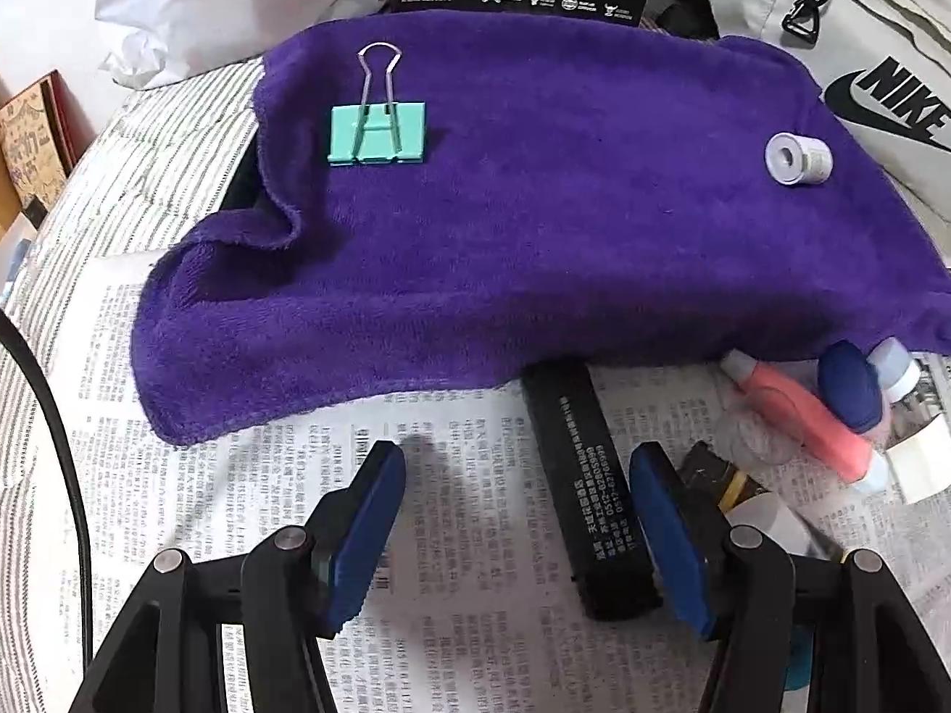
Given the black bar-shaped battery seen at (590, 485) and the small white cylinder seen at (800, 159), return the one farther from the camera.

The small white cylinder, I'd say.

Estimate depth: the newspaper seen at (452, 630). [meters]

About 0.099 meters from the camera.

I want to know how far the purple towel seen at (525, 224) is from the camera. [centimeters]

About 16.7 centimeters.

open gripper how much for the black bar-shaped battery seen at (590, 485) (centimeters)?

Probably around 2.0 centimeters.

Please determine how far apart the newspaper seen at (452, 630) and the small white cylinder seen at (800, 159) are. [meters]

Around 0.260 meters, point to point.

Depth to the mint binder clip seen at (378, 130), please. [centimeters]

Roughly 16.9 centimeters.

